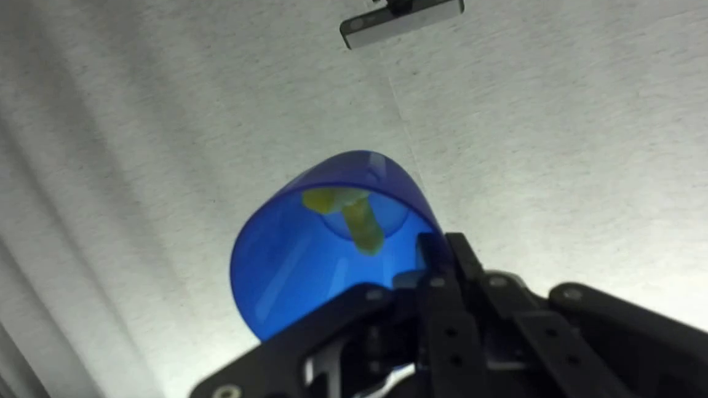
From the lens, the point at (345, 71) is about 92 cm away.
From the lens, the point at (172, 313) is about 120 cm away.
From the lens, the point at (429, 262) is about 14 cm away.
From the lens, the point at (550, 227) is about 90 cm away.
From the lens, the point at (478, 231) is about 94 cm away.
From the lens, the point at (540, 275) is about 94 cm away.
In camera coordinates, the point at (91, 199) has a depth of 116 cm.
